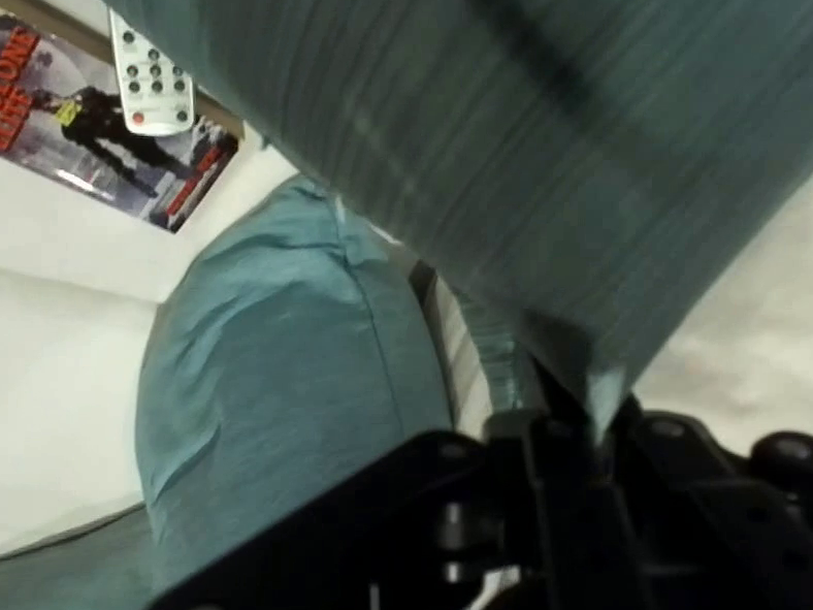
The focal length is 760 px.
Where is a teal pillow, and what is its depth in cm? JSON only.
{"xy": [277, 377], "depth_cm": 58.5}
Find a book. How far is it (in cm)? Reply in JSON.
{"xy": [62, 140], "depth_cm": 52.4}
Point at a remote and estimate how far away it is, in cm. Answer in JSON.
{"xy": [152, 74], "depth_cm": 49.2}
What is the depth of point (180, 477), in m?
0.604
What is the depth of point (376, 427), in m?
0.564
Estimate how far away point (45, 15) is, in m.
0.481
